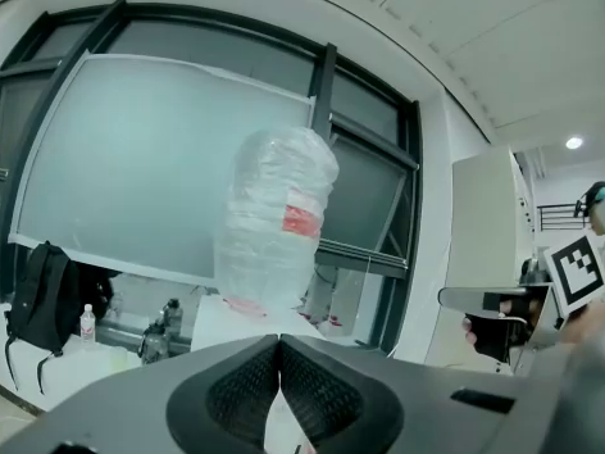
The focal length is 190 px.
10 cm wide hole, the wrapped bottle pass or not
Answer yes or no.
No
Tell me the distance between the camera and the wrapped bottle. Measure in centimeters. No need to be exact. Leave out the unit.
40
